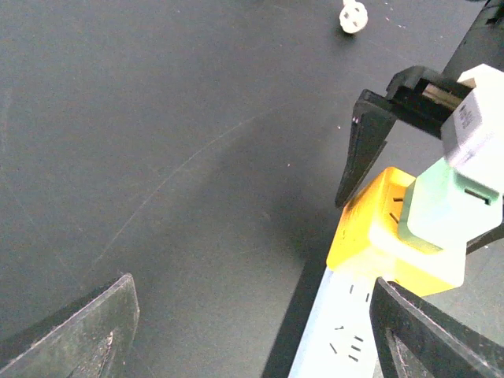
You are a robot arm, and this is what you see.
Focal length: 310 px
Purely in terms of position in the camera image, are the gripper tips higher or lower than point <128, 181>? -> Lower.
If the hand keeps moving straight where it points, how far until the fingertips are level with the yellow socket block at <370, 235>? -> Approx. 74 millimetres.
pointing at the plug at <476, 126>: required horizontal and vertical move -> Right 83 millimetres, up 43 millimetres.
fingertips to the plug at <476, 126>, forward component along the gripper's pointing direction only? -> Approx. 44 millimetres.
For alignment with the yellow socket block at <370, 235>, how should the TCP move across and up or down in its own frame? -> Right 65 millimetres, down 26 millimetres.
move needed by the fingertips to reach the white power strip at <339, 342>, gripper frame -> Right 54 millimetres, down 101 millimetres, forward 64 millimetres.
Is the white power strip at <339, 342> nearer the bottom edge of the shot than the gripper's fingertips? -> Yep.
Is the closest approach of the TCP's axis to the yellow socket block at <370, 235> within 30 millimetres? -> Nope.
